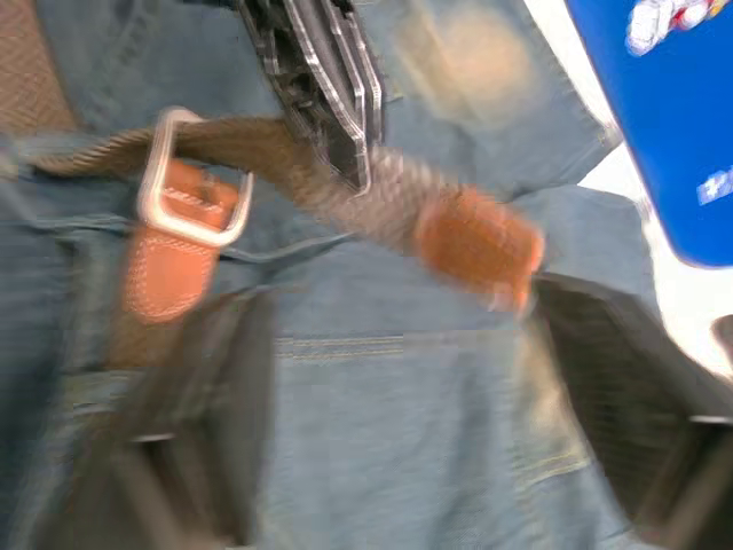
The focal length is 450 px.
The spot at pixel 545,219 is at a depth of 0.337 m.
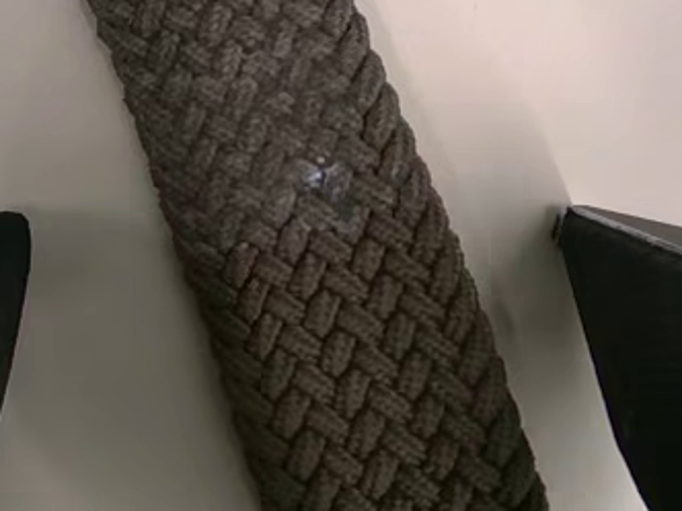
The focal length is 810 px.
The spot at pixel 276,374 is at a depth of 0.088 m.
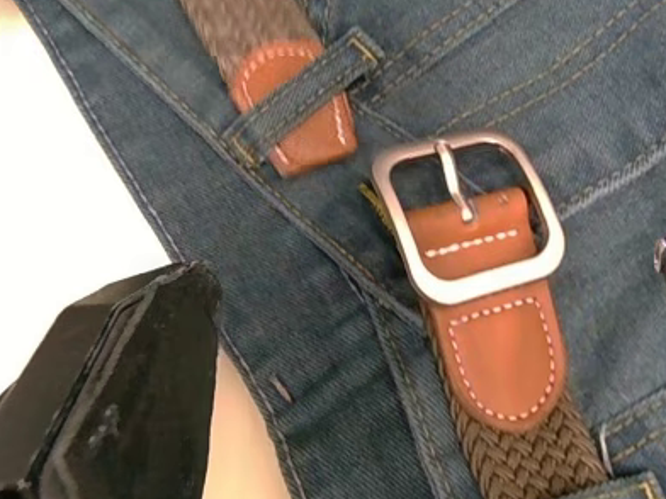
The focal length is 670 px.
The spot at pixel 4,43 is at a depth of 0.212 m.
